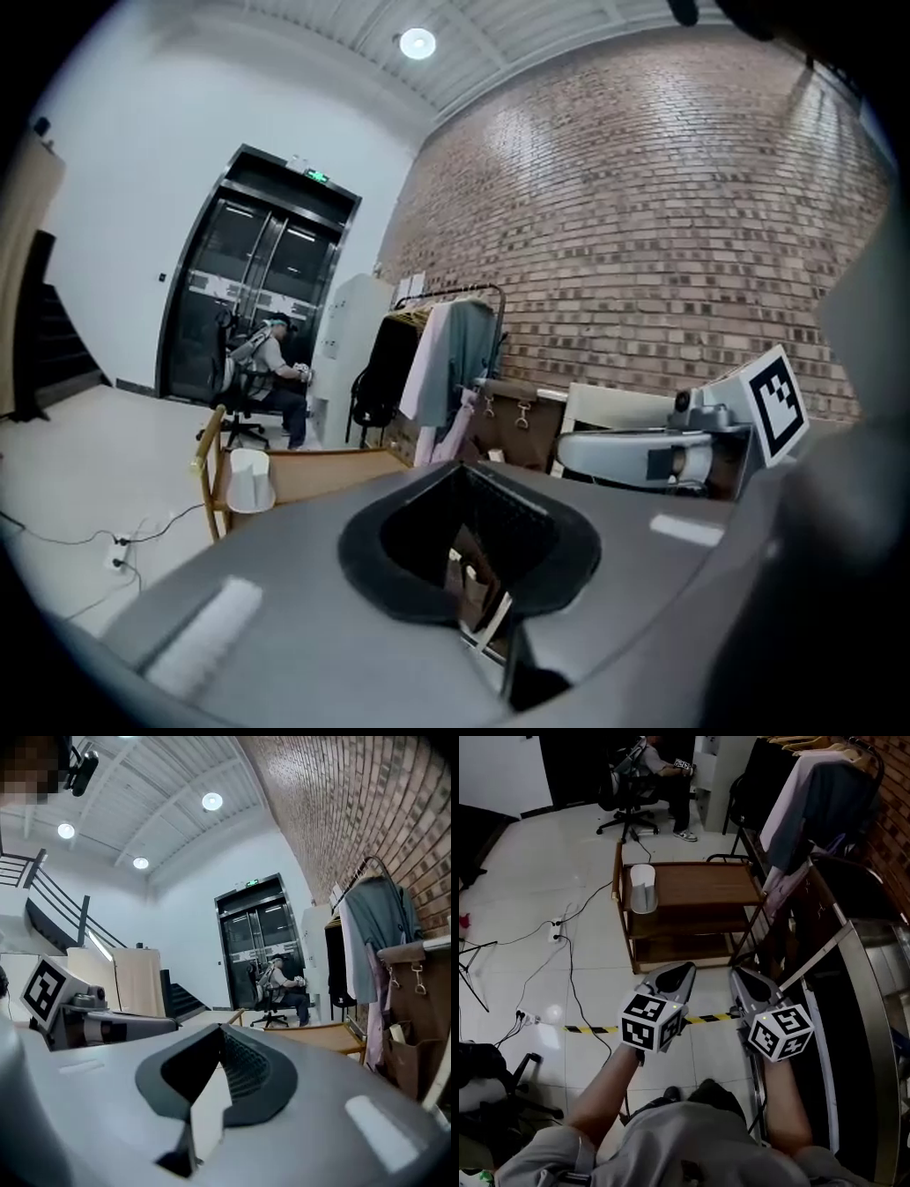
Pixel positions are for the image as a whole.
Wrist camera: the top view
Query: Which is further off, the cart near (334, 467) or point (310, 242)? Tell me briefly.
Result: Point (310, 242).
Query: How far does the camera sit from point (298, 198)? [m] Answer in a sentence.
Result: I'd say 2.08 m.
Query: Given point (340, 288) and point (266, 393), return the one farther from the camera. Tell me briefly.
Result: Point (340, 288), by depth.
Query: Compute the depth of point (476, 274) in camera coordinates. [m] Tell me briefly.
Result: 1.43 m from the camera.
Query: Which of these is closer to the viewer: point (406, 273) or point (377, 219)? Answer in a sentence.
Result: Point (406, 273) is closer to the camera.
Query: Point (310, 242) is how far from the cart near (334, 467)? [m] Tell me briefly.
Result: Estimated: 3.11 m.
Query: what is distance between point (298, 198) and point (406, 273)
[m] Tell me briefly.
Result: Looks like 2.03 m.
